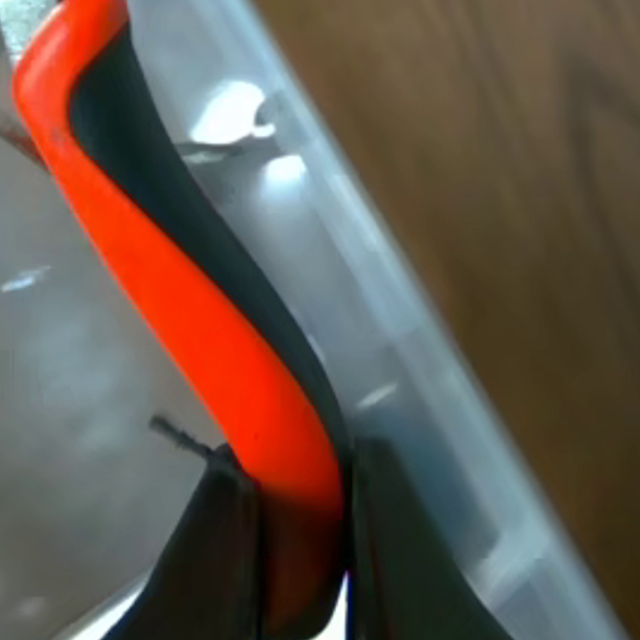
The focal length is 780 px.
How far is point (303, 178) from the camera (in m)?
0.324
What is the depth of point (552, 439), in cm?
32.7
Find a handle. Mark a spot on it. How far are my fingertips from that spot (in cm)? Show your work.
Where the fingertips would meet: at (291, 505), depth ≈ 9.5 cm
Handle: at (195, 284), depth ≈ 7.5 cm
Ahead = object depth − fingertip depth = 7.5 − 9.5 = -2.0 cm
Right of the fingertips ≈ -0.9 cm
Down from the fingertips ≈ -2.9 cm
Distance = √(ahead² + right² + down²) = √((-2.0)² + (-0.9)² + (-2.9)²) = 3.6 cm
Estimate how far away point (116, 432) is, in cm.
28.9
